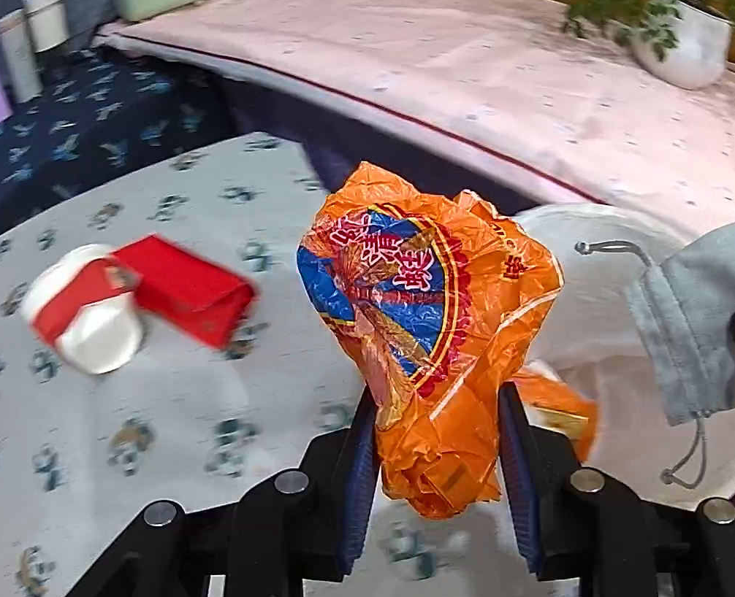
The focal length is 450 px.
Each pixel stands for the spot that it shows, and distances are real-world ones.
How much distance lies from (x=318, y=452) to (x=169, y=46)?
2.338 ft

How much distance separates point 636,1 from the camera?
454 mm

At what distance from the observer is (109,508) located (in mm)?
211

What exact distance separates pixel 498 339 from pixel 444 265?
0.03 meters

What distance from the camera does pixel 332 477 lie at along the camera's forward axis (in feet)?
0.28

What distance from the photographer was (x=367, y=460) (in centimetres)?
9.7

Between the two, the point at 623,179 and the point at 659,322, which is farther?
the point at 623,179

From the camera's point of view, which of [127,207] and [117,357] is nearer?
[117,357]

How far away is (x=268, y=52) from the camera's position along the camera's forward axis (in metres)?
0.48

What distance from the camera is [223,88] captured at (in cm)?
71.8

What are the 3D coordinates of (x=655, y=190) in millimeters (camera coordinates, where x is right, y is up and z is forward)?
(249, 94, 327)

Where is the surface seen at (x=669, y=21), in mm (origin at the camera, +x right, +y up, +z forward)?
(411, 396, 438)

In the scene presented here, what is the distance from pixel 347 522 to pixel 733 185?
499mm

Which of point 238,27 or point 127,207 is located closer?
point 127,207

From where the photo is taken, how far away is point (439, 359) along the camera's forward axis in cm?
12.4

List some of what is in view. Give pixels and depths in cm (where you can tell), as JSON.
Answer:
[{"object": "white-lined trash bin", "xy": [605, 317], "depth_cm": 39.5}, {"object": "red band", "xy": [74, 298]}, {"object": "potted plant", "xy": [685, 40], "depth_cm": 44.1}, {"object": "desk", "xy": [71, 463], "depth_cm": 22.5}, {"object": "crumpled orange plastic bag", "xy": [429, 332], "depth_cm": 12.9}, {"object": "red packet", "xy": [185, 288], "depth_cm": 25.1}]

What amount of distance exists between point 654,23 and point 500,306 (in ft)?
2.06

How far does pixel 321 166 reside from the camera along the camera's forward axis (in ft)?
2.48
